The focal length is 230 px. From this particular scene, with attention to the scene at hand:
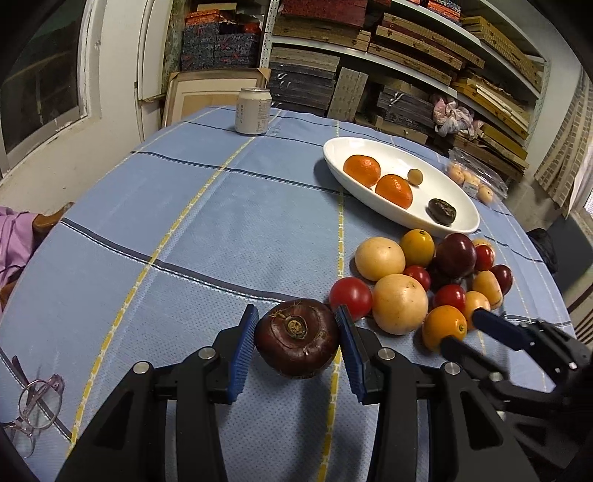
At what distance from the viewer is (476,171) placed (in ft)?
1.373

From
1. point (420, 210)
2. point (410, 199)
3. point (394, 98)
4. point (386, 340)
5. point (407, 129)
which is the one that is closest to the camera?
point (386, 340)

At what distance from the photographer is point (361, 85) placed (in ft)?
3.370

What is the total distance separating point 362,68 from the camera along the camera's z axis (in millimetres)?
981

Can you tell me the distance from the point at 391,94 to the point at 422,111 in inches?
8.66

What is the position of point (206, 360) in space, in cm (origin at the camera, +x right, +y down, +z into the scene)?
(-3.3, 4.0, 7.2)

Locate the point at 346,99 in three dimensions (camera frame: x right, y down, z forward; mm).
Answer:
(286, -902, 1107)

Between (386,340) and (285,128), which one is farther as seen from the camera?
(285,128)

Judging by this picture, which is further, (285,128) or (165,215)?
(285,128)

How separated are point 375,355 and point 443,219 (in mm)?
254

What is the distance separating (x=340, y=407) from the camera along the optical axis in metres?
0.115

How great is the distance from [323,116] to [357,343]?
55.71 inches

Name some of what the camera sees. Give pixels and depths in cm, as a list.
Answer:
- dark maroon round fruit [298,346]: 10.0 cm
- drink can [253,111]: 34.3 cm

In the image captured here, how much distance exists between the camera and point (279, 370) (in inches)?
3.88

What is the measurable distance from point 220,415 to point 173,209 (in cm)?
19.2

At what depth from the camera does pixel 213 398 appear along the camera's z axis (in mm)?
63

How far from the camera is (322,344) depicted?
0.102 meters

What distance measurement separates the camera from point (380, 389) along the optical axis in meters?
0.064
